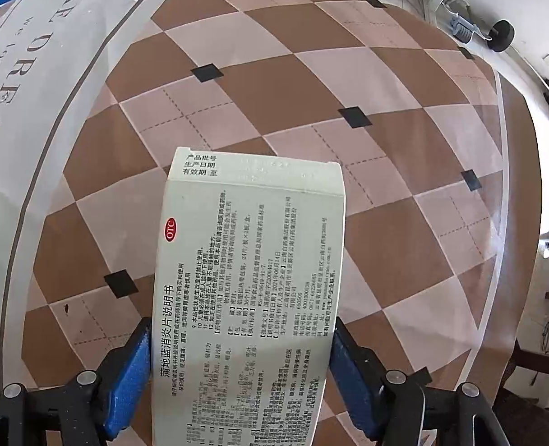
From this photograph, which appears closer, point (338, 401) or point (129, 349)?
point (129, 349)

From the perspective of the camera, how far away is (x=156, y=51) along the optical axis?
14.9cm

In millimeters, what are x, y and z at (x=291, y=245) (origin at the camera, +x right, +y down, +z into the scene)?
(6, 8, 105)

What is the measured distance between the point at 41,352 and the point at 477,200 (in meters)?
0.298

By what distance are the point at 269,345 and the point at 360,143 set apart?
4.58 inches

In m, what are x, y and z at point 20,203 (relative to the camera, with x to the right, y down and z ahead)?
(-0.162, -0.018, 0.124)

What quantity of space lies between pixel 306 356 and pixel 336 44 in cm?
18.7

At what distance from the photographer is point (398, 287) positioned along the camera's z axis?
0.453ft

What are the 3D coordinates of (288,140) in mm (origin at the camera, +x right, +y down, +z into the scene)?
(8, -45, 146)

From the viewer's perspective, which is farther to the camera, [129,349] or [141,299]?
[141,299]

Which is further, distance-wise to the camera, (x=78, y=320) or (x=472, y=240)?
(x=472, y=240)

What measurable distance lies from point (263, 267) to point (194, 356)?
0.044 m

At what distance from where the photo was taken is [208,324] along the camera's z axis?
9.7cm

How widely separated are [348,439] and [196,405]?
0.319 feet

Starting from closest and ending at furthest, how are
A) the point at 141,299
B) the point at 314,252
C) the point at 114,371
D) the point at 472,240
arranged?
the point at 114,371, the point at 314,252, the point at 141,299, the point at 472,240

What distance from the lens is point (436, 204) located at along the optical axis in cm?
14.9

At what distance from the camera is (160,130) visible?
0.140 metres

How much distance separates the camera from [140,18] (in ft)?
0.501

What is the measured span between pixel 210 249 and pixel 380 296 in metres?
0.092

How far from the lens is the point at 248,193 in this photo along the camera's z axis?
0.106 m

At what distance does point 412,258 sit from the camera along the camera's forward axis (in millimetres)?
142

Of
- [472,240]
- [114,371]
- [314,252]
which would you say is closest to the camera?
[114,371]

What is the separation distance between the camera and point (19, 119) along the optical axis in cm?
13.1
